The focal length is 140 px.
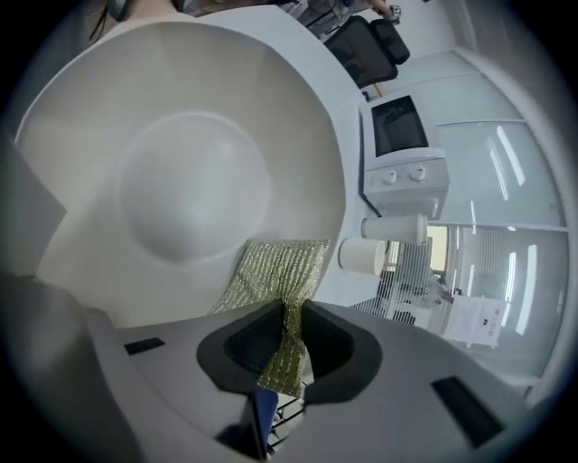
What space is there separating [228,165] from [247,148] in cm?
3.8

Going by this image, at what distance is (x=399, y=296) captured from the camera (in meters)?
0.896

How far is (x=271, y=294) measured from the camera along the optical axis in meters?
0.113

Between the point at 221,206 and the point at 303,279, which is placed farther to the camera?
the point at 221,206

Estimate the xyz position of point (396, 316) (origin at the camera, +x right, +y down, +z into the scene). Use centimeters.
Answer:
(85.6, 70.6, 87.2)

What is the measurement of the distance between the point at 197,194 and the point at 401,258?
1327mm

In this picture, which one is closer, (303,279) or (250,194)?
(303,279)

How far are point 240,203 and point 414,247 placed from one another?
4.199ft

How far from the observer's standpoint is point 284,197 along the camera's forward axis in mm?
196

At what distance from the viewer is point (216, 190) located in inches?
5.64

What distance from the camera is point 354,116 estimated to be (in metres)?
0.402

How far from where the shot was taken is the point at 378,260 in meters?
0.277

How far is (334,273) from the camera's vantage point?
326mm

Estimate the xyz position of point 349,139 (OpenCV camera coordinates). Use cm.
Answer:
(17.4, -28.6, 36.1)

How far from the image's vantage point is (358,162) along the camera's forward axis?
1.302ft

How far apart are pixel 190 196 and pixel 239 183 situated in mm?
61

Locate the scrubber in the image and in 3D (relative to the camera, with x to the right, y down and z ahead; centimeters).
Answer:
(277, 272), at (-1.3, 3.6, 11.8)
